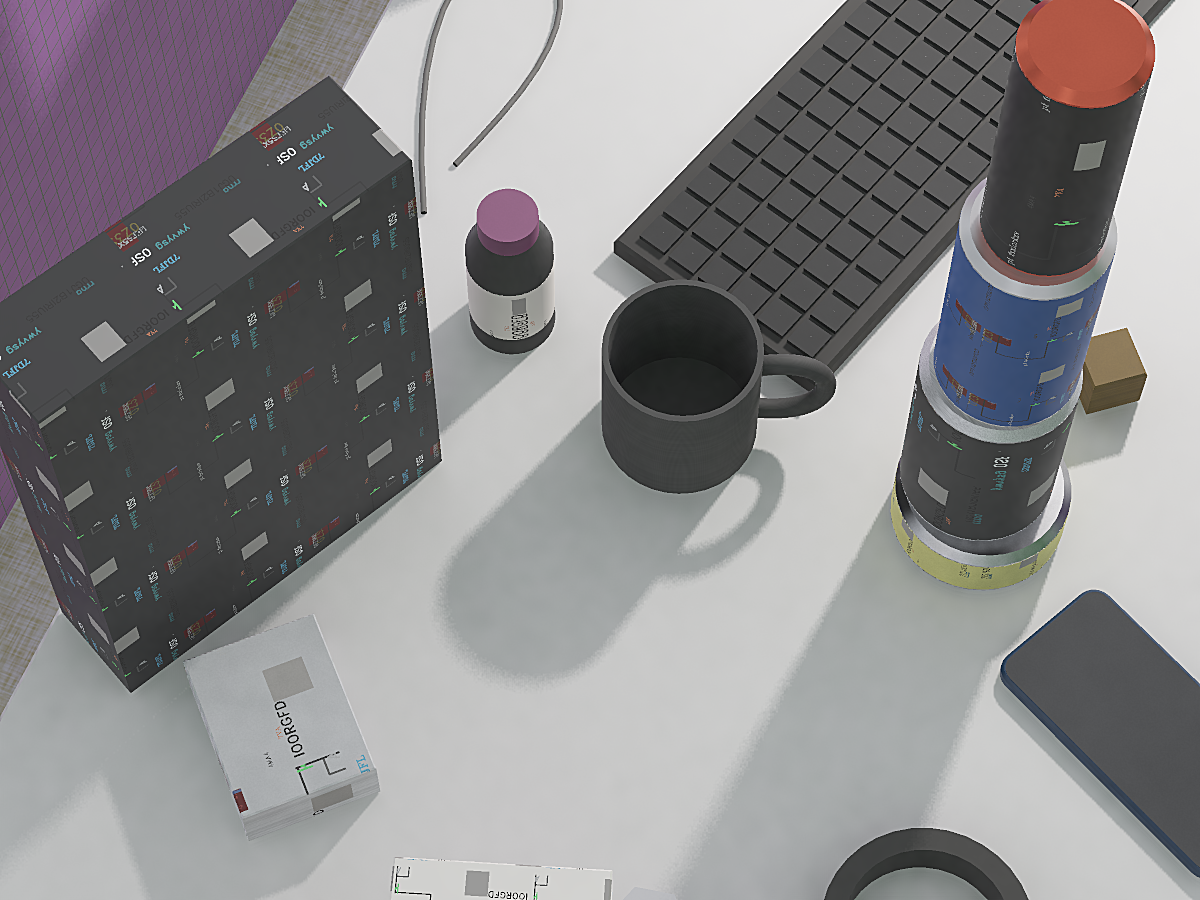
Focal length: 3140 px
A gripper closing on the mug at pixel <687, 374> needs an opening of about 0.1 meters.
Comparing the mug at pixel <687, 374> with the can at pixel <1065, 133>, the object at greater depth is the mug.
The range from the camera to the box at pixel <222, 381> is 1.3 meters.
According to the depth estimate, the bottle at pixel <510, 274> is 1.5 meters from the camera.
